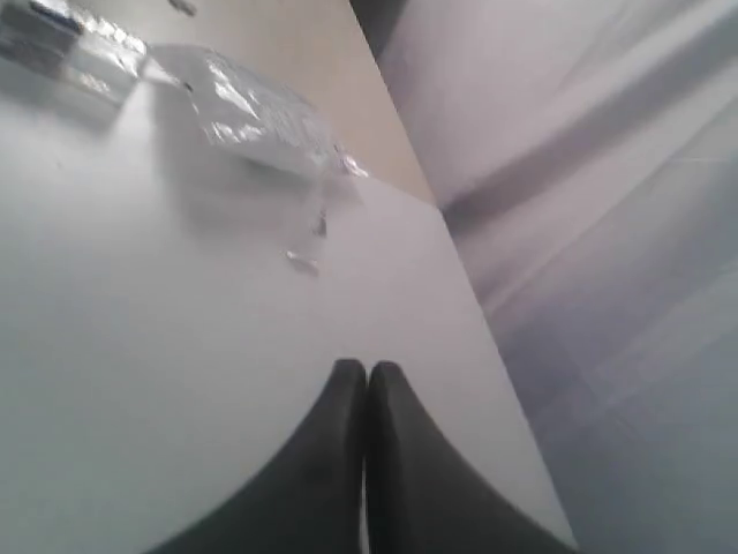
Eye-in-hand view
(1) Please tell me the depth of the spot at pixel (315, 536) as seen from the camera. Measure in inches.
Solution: The spot at pixel (315, 536) appears at a camera distance of 2.4 inches.
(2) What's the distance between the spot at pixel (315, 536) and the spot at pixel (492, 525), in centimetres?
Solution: The estimated distance from the spot at pixel (492, 525) to the spot at pixel (315, 536) is 2.0 centimetres.
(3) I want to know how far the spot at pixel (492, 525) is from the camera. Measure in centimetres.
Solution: The range from the camera to the spot at pixel (492, 525) is 6.5 centimetres.
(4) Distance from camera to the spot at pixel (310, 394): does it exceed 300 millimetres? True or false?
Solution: true
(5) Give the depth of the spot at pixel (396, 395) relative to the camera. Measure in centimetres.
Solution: Along the camera's viewing axis, the spot at pixel (396, 395) is 10.0 centimetres out.
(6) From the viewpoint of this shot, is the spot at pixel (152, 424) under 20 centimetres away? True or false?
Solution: false
